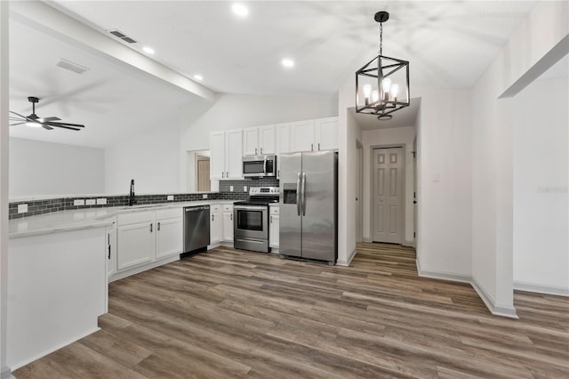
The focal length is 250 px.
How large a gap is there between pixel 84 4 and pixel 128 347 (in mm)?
3362

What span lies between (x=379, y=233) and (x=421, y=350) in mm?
3764

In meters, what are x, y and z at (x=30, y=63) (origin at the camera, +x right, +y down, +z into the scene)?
(-3.89, -1.93, 3.84)

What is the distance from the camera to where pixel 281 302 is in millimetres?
2650

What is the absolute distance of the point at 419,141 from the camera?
3682 mm

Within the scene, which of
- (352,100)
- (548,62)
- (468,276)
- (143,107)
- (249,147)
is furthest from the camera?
(143,107)

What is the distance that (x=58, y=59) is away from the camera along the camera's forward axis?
3836mm

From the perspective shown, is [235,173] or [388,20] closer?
[388,20]

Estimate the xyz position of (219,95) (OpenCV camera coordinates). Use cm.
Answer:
(-151, -217, 580)

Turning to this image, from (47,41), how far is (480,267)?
6.26m

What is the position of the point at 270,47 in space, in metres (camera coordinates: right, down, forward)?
(-0.16, -1.68, 2.97)

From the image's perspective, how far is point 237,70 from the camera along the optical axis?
12.7 feet

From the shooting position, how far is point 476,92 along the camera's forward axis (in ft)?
9.96

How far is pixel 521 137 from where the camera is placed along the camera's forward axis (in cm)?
300

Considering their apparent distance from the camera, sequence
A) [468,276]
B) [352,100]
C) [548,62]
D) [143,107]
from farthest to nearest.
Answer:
[143,107] → [352,100] → [468,276] → [548,62]

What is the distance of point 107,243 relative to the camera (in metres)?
2.23

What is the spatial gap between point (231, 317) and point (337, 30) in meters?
2.93

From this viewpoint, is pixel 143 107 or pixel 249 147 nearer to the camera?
pixel 249 147

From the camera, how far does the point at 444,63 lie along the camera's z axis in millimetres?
2725

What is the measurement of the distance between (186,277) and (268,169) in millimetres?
2326

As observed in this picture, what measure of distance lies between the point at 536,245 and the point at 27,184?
10259 mm

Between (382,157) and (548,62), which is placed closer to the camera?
(548,62)

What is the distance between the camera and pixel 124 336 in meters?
2.04
